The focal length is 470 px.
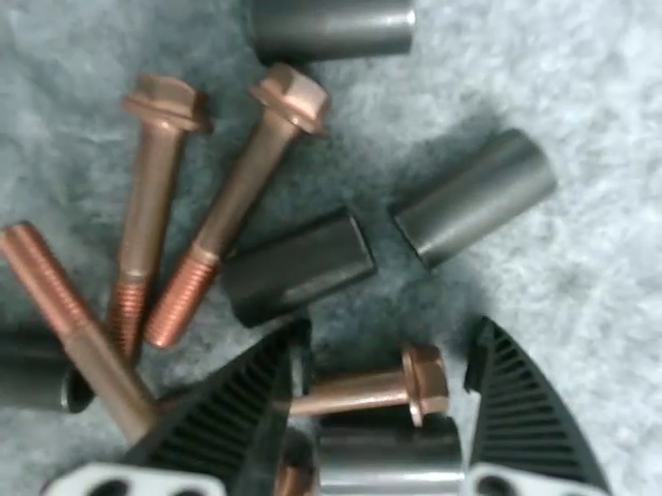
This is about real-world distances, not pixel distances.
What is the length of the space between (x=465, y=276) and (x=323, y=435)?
52mm

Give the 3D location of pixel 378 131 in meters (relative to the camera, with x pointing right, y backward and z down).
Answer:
(0.008, -0.109, -0.027)

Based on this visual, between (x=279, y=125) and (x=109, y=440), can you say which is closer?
(x=279, y=125)

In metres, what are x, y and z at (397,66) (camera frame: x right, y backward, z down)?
(0.012, -0.106, -0.041)

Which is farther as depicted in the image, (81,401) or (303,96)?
(81,401)

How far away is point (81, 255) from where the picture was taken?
0.380ft

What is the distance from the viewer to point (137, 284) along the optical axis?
0.365 ft

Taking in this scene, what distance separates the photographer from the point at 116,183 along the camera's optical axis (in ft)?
0.369

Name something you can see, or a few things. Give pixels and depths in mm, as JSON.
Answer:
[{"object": "slanted sleeve", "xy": [301, 264], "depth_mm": 102}]

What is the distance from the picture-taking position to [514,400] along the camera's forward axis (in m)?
0.092

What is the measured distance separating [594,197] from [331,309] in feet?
0.223

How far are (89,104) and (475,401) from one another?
4.65 inches

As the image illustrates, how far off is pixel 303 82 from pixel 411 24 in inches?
0.94

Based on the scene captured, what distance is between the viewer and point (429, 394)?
0.343 ft

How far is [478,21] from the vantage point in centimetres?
10.4

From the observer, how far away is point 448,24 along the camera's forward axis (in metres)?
0.105

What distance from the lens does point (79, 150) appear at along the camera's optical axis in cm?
11.1
